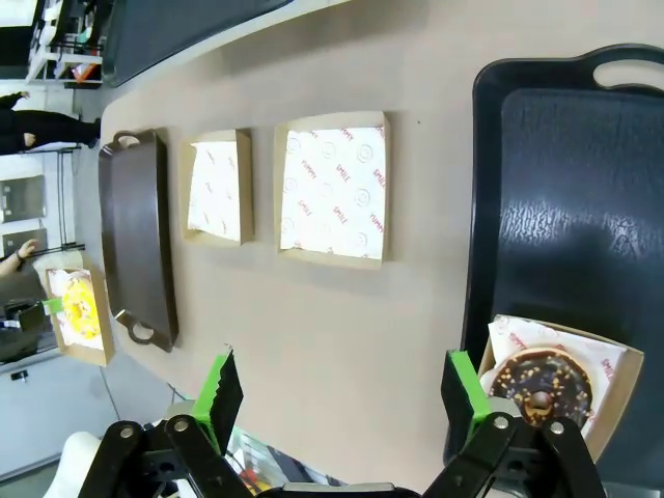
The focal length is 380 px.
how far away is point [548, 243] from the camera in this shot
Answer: Close to 27.3 cm.
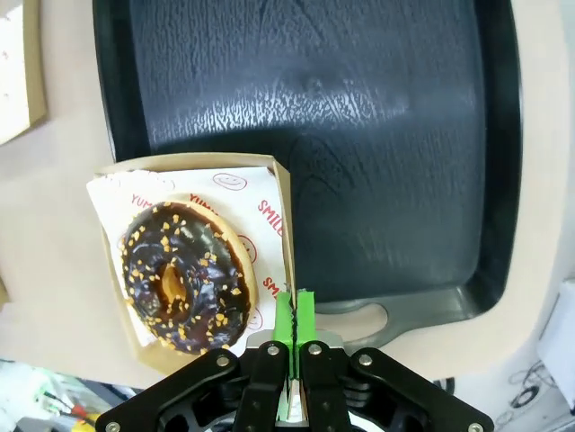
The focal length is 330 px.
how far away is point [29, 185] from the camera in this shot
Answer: Close to 25.0 cm.
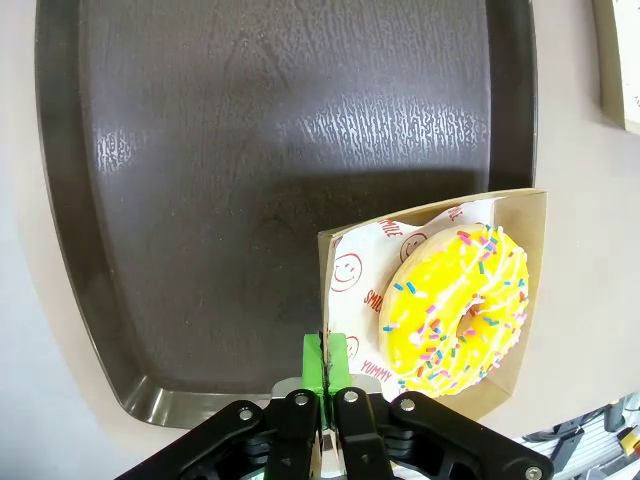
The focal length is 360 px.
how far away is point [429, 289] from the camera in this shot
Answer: Close to 15.5 cm.
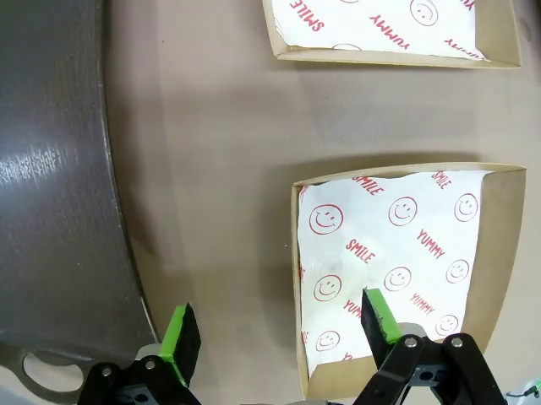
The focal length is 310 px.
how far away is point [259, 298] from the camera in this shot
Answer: Close to 18.1 cm.
